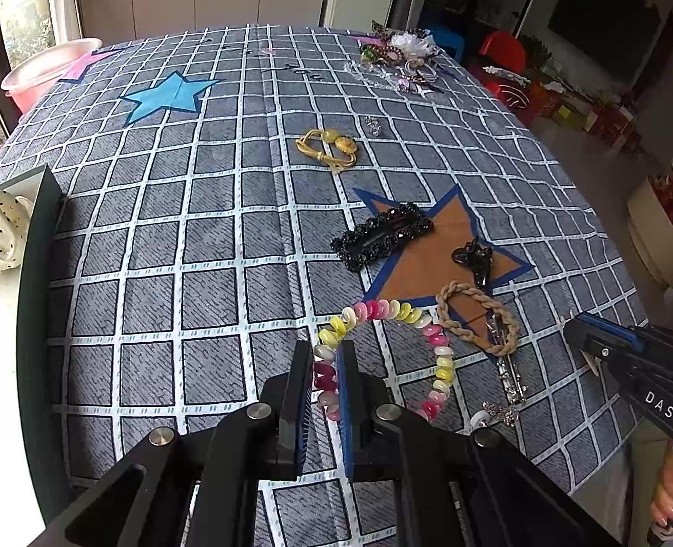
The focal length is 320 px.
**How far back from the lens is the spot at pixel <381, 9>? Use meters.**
1.03 m

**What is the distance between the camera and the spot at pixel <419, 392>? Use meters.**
0.17 m

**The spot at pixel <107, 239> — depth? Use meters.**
0.18 m

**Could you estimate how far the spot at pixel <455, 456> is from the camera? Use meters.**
0.06 m

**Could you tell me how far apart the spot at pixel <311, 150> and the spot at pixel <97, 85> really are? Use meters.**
0.36 m

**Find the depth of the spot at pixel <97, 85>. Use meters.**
0.29 m

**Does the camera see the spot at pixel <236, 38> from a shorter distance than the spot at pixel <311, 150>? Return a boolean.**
false

